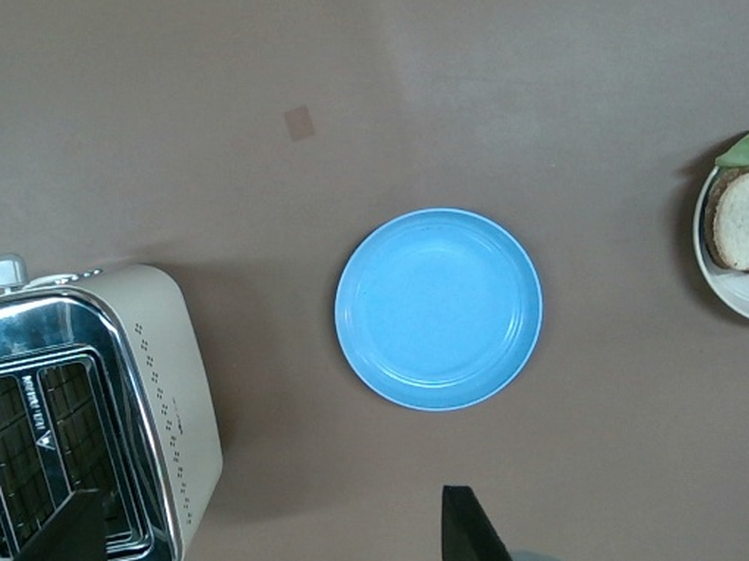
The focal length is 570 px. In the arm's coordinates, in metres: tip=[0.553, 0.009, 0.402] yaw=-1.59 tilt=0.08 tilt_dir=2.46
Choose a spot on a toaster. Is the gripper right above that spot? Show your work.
Toaster: pixel (68, 381)
Where the gripper would land: (323, 284)
Error right in the image ≈ -0.188 m
Error up in the image ≈ -0.048 m
Image right, in the arm's axes = (cos(yaw), sin(yaw)) = (cos(-1.59), sin(-1.59)) = (-0.019, -1.000)
Image up, in the arm's axes = (-sin(yaw), cos(yaw)) = (1.000, -0.019)
Move = error right × image right + error up × image up = -0.188 × (-0.019, -1.000) + (-0.048) × (1.000, -0.019) = (-0.044, 0.189) m
New position = tip + move = (0.553, 0.009) + (-0.044, 0.189) = (0.509, 0.198) m
Length of the move = √((-0.044)² + 0.189²) = 0.194 m
Lined up (within 0.02 m)? 0.194 ≥ 0.02, so no
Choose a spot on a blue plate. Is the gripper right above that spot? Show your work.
Blue plate: pixel (436, 303)
Where the gripper would land: (323, 284)
Error right in the image ≈ 0.112 m
Error up in the image ≈ -0.019 m
Image right, in the arm's axes = (cos(yaw), sin(yaw)) = (cos(-1.59), sin(-1.59)) = (-0.019, -1.000)
Image up, in the arm's axes = (-sin(yaw), cos(yaw)) = (1.000, -0.019)
Move = error right × image right + error up × image up = 0.112 × (-0.019, -1.000) + (-0.019) × (1.000, -0.019) = (-0.021, -0.112) m
New position = tip + move = (0.553, 0.009) + (-0.021, -0.112) = (0.532, -0.103) m
Length of the move = √((-0.021)² + (-0.112)²) = 0.114 m
Lined up (within 0.02 m)? 0.114 ≥ 0.02, so no
